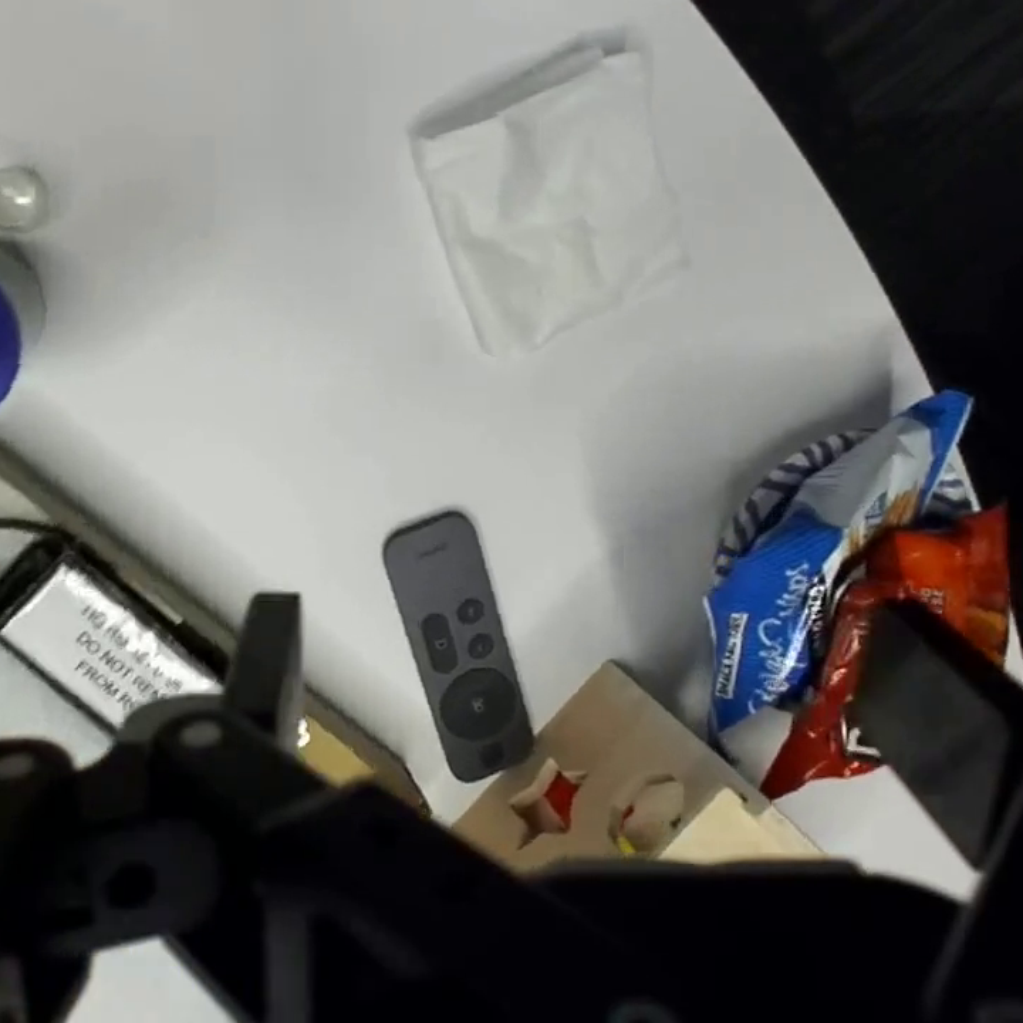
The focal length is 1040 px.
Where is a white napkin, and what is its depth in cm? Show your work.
Location: (553, 203)
Opposite edges: (517, 73), (598, 313)
Size in the image = sqrt((598 - 517)^2 + (313 - 73)^2) = 253 px
Actual size ≈ 10.9 cm
Distance = focal length * actual size / size in the image = 1040 * 10.9 / 253 = 44.8 cm
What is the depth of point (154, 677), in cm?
43.4
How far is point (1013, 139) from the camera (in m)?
1.326
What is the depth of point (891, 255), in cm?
132.5
